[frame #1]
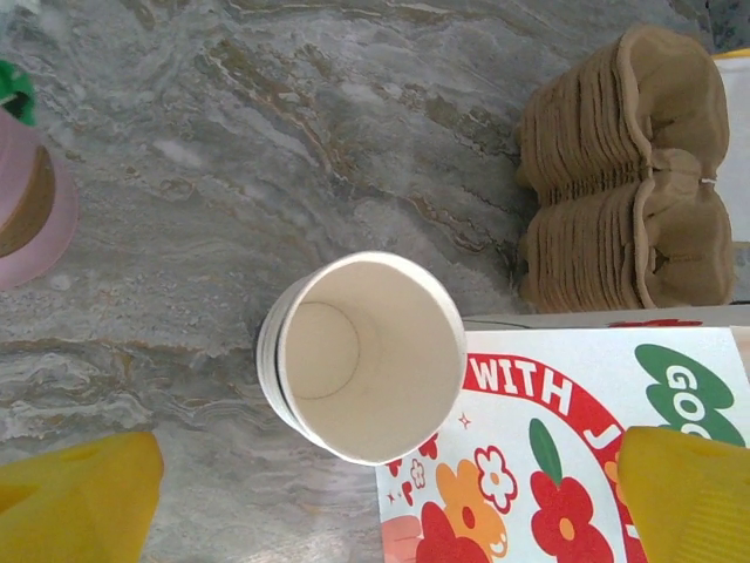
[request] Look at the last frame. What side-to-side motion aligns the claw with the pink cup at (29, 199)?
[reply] 16 cm to the left
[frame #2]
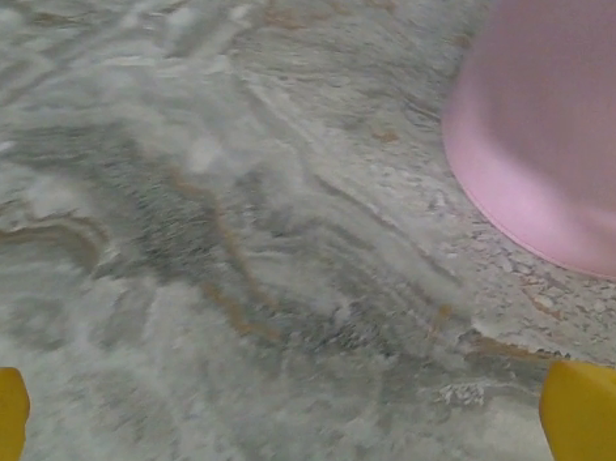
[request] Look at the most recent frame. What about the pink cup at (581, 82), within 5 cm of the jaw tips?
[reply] no
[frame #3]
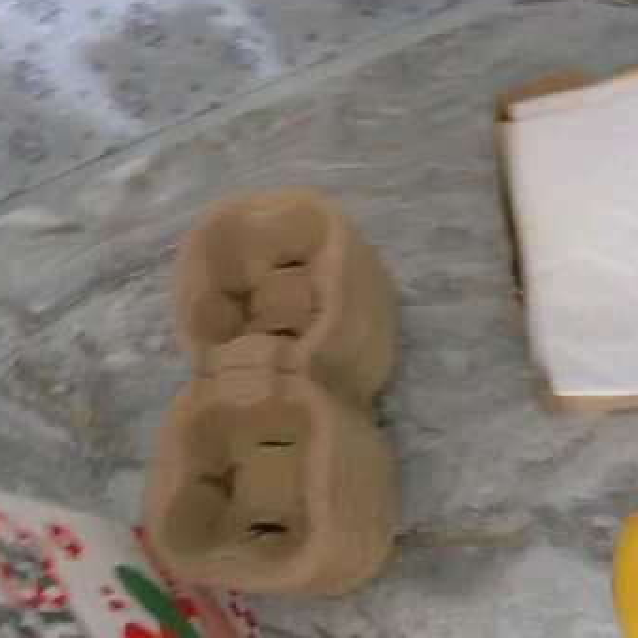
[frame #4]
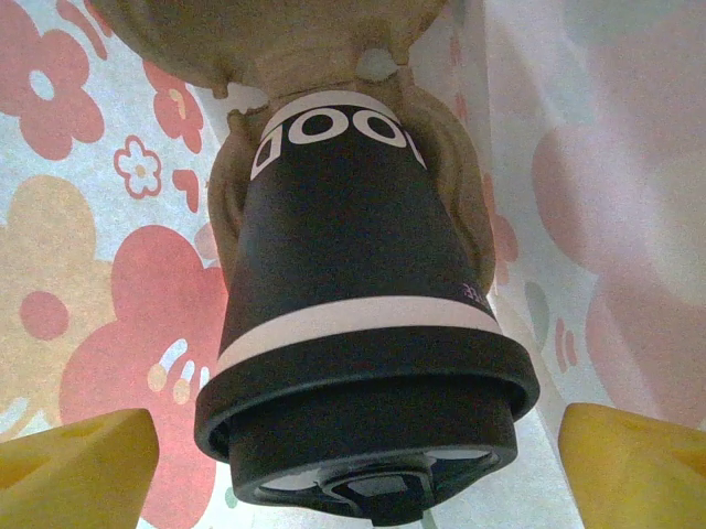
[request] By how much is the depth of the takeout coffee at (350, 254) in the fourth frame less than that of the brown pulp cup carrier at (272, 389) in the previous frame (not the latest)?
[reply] 29 cm
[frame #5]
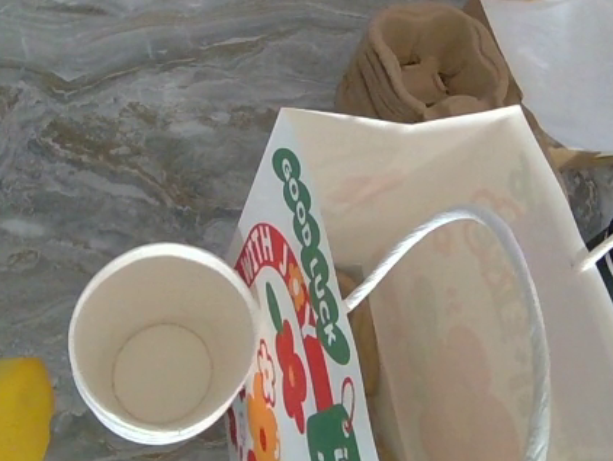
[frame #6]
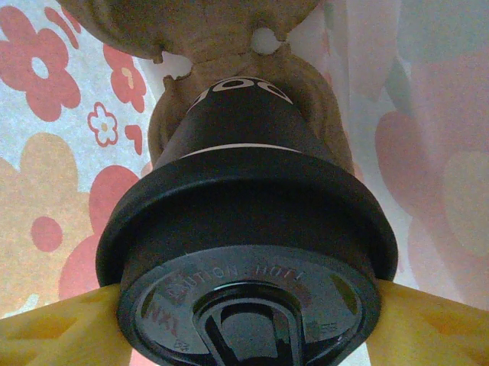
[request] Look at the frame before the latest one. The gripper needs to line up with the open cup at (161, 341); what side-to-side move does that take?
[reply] 11 cm to the left
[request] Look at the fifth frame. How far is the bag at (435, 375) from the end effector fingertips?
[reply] 27 cm
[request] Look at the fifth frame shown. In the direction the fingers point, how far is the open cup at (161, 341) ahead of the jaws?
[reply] 21 cm
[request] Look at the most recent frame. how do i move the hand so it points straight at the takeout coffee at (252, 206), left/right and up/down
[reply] 0 cm to the right and 4 cm up
